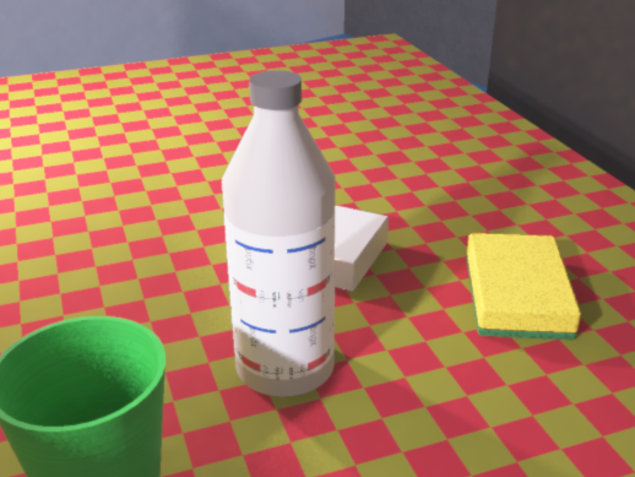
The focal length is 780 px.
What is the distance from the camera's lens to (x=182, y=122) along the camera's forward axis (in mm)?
937

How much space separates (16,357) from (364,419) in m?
0.218

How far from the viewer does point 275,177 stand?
451mm

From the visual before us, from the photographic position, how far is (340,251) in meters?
0.632

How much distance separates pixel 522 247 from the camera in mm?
642

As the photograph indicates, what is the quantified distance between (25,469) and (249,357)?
163mm

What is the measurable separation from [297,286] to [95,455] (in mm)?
159

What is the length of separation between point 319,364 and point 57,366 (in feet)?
0.559

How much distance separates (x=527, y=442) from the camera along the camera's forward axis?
491 mm

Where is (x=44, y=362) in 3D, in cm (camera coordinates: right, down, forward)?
(-15.2, 6.9, 43.8)

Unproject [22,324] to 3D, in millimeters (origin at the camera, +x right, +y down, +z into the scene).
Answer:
(-225, 65, 598)

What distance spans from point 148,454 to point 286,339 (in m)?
0.123

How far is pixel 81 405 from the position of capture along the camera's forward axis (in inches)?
18.09

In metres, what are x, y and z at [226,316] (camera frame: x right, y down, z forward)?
(-0.070, 0.060, 0.604)

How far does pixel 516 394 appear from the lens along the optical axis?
0.529m

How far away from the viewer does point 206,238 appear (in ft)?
2.313

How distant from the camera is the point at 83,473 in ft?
1.277
